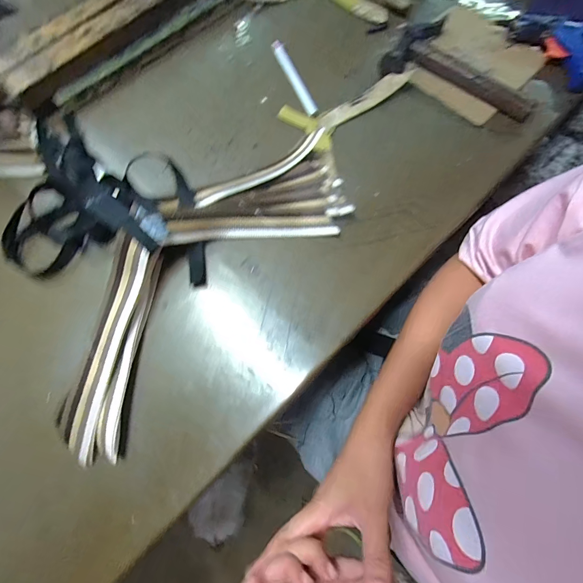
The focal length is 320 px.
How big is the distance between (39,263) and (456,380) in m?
0.424

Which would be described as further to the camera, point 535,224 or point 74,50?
point 74,50

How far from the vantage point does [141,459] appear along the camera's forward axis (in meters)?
0.288

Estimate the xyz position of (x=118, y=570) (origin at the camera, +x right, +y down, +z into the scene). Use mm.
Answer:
(-138, 224, 257)

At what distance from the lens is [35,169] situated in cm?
37.8

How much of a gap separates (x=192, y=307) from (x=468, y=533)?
0.280 meters

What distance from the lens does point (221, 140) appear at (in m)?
0.401

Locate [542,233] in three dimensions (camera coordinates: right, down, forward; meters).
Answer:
(0.196, -0.045, 0.250)

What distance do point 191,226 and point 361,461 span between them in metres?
0.273

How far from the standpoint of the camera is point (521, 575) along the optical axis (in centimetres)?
14.7

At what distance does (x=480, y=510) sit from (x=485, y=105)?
1.477ft

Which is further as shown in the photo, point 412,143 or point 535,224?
point 412,143

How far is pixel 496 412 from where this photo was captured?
20.4 cm

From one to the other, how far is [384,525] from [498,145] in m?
0.429

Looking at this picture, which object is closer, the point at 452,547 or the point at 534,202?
the point at 452,547

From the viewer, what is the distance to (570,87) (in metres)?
0.420

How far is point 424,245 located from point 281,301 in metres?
0.169

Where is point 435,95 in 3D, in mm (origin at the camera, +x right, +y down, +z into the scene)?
(187, -255, 416)

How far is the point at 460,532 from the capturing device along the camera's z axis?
0.181m

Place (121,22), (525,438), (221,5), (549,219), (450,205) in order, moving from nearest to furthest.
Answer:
(525,438) < (549,219) < (450,205) < (121,22) < (221,5)

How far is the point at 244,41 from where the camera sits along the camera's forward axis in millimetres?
448

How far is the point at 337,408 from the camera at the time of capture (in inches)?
16.49

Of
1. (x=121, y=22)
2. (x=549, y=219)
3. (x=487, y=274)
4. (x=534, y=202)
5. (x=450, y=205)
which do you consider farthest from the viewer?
(x=121, y=22)
